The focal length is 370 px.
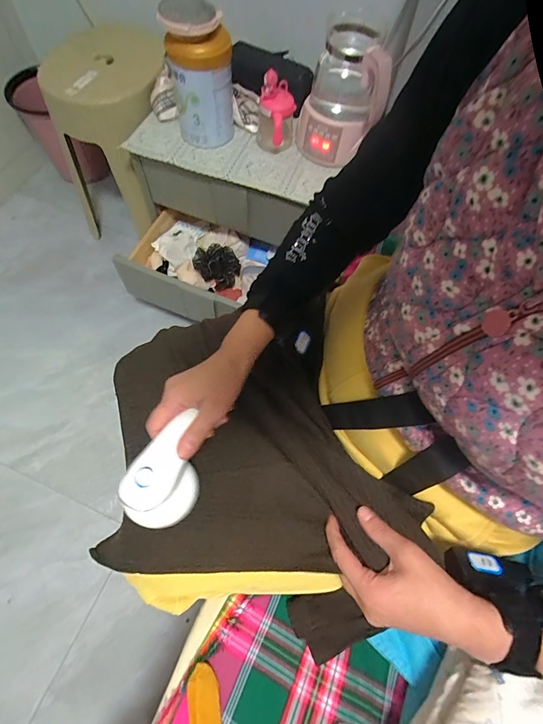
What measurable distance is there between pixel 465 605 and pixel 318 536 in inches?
5.32

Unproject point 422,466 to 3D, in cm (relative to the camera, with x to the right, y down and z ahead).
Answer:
(13.9, 9.6, 33.7)

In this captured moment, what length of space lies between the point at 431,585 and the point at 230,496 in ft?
0.67

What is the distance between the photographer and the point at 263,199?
83.1cm

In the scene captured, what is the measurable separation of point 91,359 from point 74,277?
0.33m

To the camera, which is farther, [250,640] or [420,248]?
[250,640]

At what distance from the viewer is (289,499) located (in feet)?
1.28

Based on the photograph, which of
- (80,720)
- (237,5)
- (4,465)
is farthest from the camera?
(4,465)

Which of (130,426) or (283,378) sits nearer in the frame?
(283,378)

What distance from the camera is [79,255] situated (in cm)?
130.1

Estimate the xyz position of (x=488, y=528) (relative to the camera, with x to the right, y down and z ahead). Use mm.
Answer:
(212, 163, 359)

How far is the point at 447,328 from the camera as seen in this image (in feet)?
0.82

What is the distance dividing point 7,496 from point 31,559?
17.8 cm

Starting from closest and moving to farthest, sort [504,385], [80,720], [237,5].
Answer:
[504,385] < [237,5] < [80,720]

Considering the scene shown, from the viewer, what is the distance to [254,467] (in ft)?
1.33

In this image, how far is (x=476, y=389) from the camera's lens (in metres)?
0.23

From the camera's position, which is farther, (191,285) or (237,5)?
(191,285)

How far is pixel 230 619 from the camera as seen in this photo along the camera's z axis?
45.2cm

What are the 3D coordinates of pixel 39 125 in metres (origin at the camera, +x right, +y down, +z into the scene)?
(-0.768, -0.784, 1.212)

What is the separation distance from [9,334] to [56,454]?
46.0cm

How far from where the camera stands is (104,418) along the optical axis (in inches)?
41.65

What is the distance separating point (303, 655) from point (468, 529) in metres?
0.25

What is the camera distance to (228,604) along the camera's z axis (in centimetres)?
46.0
